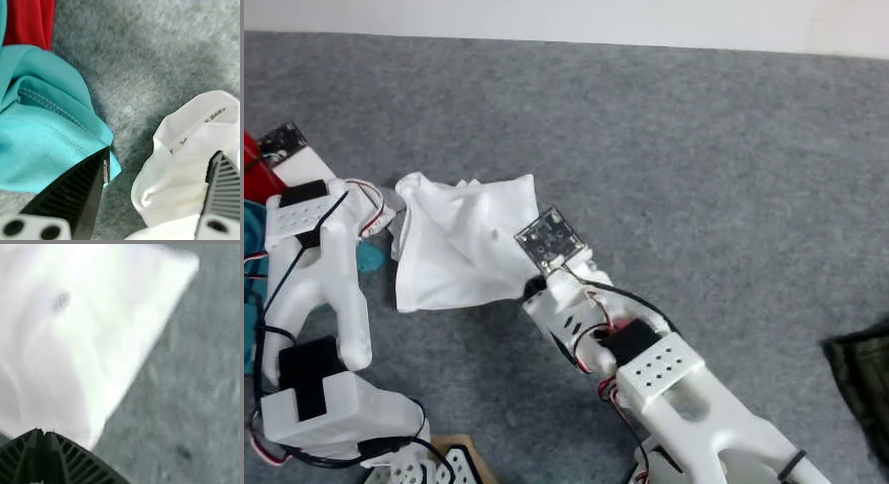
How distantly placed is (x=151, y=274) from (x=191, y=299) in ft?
0.106

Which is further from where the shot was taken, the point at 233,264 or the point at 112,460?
the point at 233,264

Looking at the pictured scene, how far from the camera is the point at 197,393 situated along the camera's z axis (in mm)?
209

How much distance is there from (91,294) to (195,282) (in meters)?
0.076

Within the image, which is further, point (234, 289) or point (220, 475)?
point (234, 289)

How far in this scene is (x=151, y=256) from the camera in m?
0.239

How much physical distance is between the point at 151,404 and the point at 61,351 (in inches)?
2.68

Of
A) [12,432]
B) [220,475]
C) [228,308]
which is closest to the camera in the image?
[12,432]

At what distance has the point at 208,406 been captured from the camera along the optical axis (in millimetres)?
208

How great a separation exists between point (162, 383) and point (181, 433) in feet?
0.102

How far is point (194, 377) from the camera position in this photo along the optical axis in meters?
0.213

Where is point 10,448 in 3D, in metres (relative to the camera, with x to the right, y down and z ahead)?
(-0.036, 0.028, 0.106)

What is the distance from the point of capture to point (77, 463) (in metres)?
0.105

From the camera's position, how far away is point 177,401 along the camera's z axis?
20.5 centimetres

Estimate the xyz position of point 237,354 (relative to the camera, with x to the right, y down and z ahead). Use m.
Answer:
(0.074, -0.006, 0.226)

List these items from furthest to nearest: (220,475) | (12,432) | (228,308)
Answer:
(228,308) → (220,475) → (12,432)

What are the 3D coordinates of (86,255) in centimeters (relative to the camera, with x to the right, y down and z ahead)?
(-2.3, -7.2, 22.2)

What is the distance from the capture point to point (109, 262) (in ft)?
0.754

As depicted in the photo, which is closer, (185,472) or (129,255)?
(185,472)

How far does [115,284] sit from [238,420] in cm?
11.4

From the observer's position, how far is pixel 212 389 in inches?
8.37

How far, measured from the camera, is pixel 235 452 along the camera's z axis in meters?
0.200

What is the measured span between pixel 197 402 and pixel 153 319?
0.194ft
